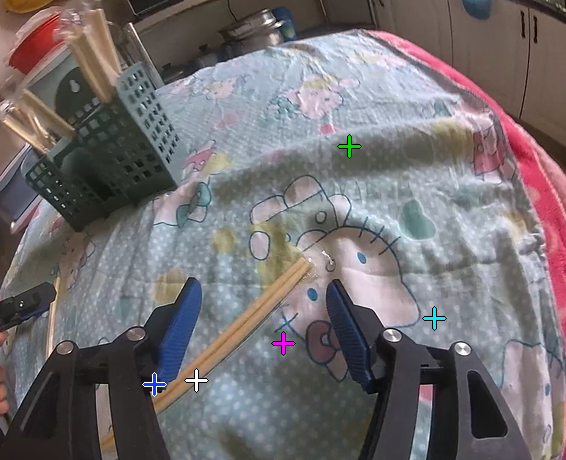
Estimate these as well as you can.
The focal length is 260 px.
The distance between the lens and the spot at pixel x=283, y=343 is 12.3 cm.
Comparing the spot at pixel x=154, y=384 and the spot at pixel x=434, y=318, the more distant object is the spot at pixel x=434, y=318.
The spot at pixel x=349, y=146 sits 18.0 cm from the camera.
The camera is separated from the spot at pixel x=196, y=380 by 11.7 cm.
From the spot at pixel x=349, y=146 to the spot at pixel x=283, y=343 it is 14.1 cm.
